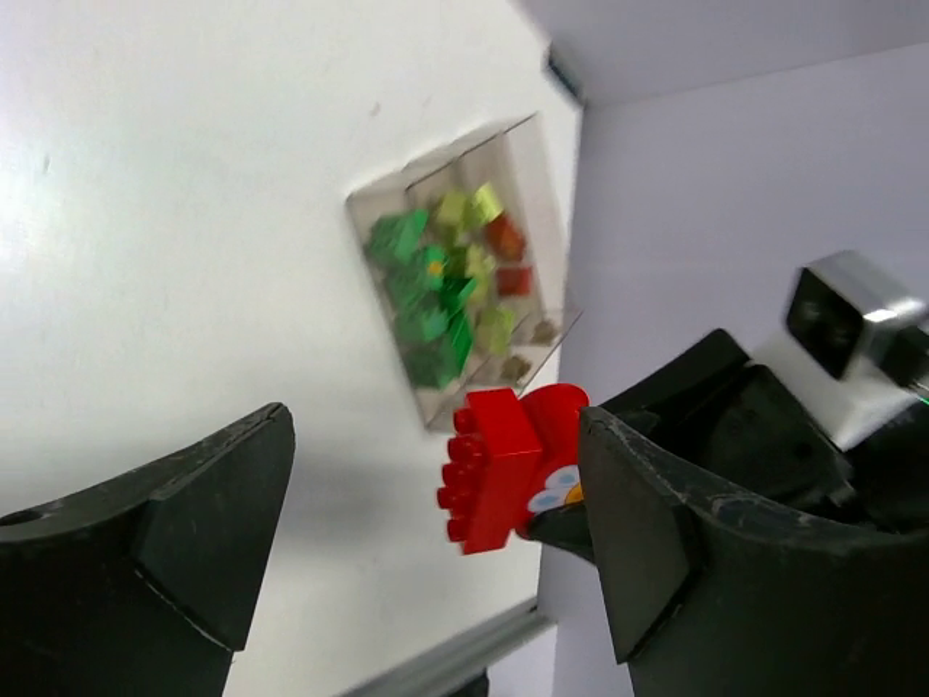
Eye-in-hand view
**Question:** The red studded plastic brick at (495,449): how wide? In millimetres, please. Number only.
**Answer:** 32

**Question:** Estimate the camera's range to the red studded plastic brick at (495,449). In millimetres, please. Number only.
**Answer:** 196

